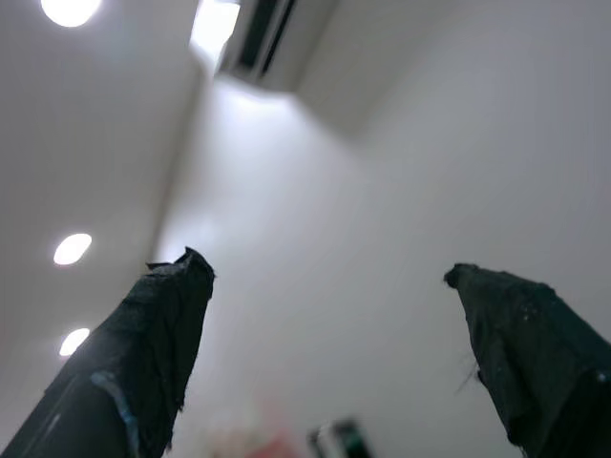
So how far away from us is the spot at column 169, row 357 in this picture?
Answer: Around 75 millimetres.
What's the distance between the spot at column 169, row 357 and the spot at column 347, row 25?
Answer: Around 943 millimetres.
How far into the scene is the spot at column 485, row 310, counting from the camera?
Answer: Around 89 millimetres.
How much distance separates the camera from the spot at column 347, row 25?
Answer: Around 875 millimetres.
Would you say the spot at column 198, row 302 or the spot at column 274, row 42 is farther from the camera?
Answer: The spot at column 274, row 42.
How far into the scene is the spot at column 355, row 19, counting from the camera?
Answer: Around 863 millimetres.
